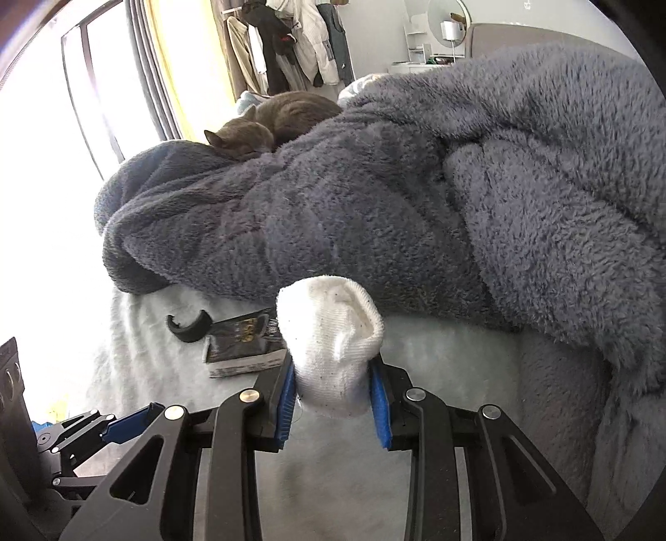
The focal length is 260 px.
1. Estimate the real-world distance between the spot at x=222, y=316 and the white sock at x=333, y=345. Measure in centimeters.
18.5
2. Estimate the real-world distance between the grey cat at x=271, y=120 and the spot at x=449, y=207. Measure in centimeters.
37.1
3. Estimate the real-world distance between the spot at x=507, y=326 and the spot at x=531, y=277. Measure in centimeters.
9.5
4. Estimate the real-world distance between the spot at x=309, y=420 and the spot at x=159, y=232. Measure in centimeters.
23.2
5. Which would the camera see as farther away: the grey cat at x=271, y=120 or the white sock at x=333, y=345?
grey cat
6. the spot at x=309, y=420 vs the spot at x=287, y=207, which is further away
spot at x=287, y=207
7. What distance separates the spot at x=222, y=316 from the camera (centimeters)?
24.1
8. Work out how far the spot at x=531, y=277 is from the camera's viewpoint. Measure in centimeters.
9.1
